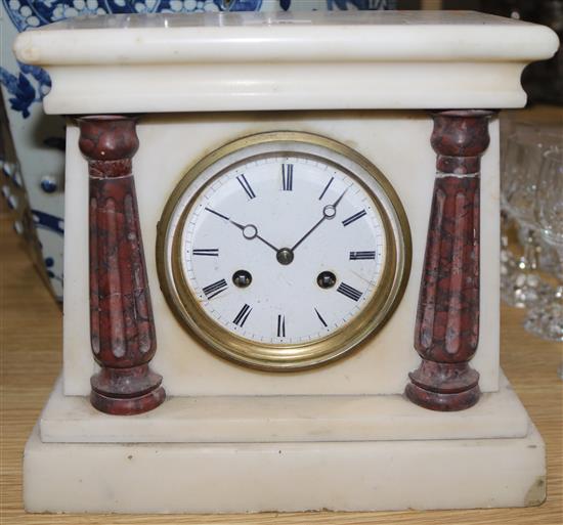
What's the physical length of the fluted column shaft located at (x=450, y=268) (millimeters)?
~156 mm.

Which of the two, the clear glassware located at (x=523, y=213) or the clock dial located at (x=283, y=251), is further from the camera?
The clear glassware.

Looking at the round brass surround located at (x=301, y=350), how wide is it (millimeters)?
~133 mm.

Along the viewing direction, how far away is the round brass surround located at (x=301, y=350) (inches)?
~35.0 in.

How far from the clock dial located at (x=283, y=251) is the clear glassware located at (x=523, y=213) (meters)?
~0.274 m.

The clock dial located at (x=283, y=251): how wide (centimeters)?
~13.0 cm.

